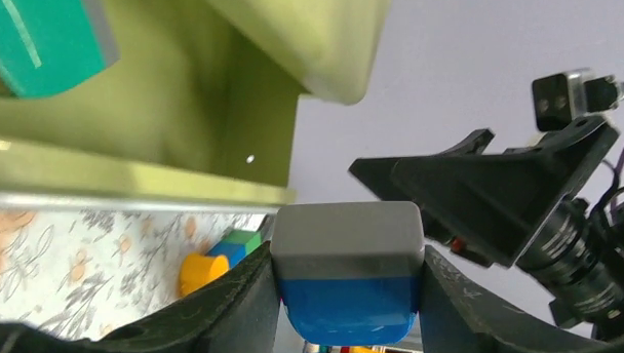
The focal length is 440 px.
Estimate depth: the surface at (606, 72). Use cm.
Close to 46.8 cm.
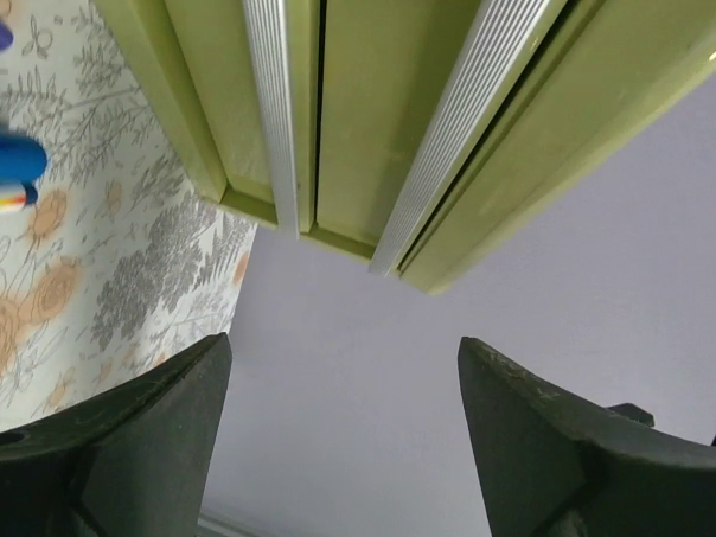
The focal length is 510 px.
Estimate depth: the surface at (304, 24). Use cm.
Close to 15.3 cm.
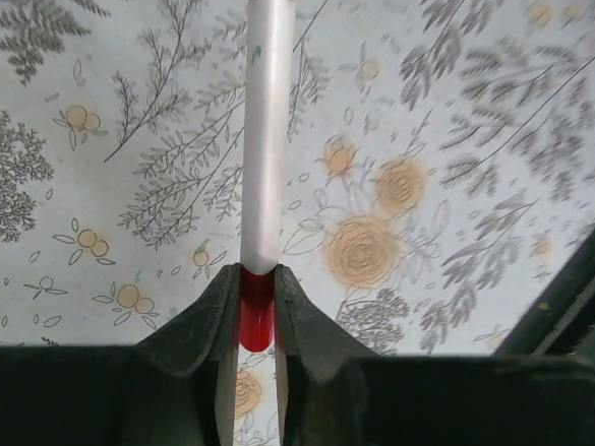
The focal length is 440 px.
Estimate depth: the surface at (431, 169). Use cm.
Close to 24.8 cm.
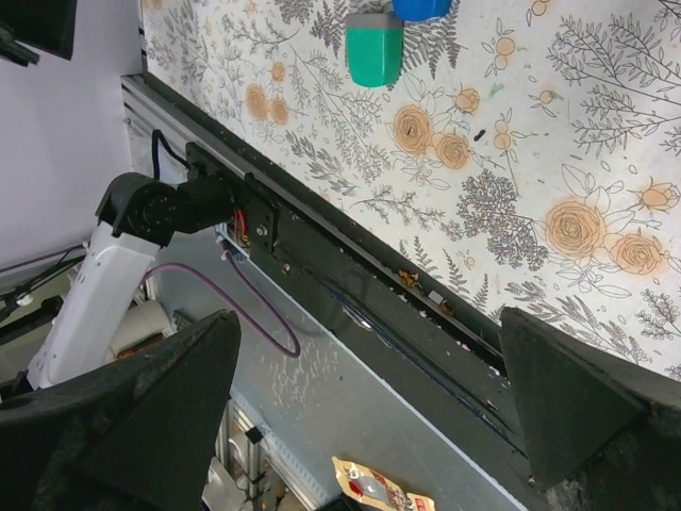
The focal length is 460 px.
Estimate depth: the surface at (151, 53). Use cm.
Close to 65.3 cm.
